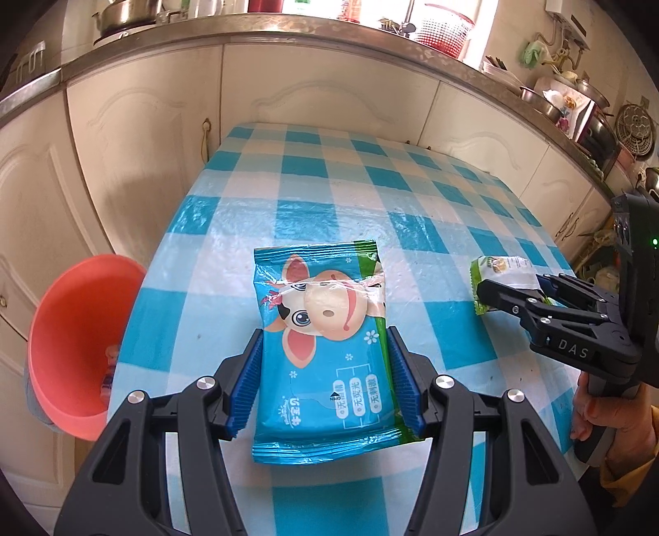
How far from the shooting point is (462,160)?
1.605ft

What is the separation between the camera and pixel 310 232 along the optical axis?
0.210 metres

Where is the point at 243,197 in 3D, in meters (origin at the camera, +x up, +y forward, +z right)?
(0.070, 0.228, -0.079)

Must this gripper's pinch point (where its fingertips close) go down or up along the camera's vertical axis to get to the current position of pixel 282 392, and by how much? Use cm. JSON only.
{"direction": "down", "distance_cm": 1.8}

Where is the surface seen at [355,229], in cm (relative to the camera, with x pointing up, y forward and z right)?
(3.6, 22.4, 2.7)

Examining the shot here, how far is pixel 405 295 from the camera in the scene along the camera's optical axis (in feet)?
0.595

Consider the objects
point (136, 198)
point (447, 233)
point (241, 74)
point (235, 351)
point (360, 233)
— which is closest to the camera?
point (235, 351)

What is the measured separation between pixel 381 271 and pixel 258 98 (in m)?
0.412

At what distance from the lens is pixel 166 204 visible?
1.685 feet

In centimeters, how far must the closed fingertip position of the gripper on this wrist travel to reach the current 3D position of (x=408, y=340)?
6.2

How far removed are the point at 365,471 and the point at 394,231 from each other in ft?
0.656

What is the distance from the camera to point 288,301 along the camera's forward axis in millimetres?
126

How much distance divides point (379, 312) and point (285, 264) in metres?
0.061

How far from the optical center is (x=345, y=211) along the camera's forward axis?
0.240m

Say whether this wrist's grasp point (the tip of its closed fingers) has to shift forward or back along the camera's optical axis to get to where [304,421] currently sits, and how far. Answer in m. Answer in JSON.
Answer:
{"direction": "back", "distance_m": 0.040}

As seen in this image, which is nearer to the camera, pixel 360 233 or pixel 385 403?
pixel 385 403

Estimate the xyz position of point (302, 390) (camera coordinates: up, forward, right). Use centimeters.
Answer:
(-5.2, 9.9, -1.0)

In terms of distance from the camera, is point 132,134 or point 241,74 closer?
point 241,74

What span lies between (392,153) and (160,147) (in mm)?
467

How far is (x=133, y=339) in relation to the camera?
117 millimetres

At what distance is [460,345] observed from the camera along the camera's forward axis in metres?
0.159

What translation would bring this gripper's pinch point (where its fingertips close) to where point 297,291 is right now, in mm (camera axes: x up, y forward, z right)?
(23, 0, -14)

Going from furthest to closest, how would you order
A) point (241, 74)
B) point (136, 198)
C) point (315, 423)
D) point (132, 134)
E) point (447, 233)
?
point (136, 198) → point (132, 134) → point (241, 74) → point (447, 233) → point (315, 423)

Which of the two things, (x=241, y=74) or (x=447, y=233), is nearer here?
(x=447, y=233)

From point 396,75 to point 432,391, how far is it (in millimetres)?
491

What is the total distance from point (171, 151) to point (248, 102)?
19.5 cm

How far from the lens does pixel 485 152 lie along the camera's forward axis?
1.536ft
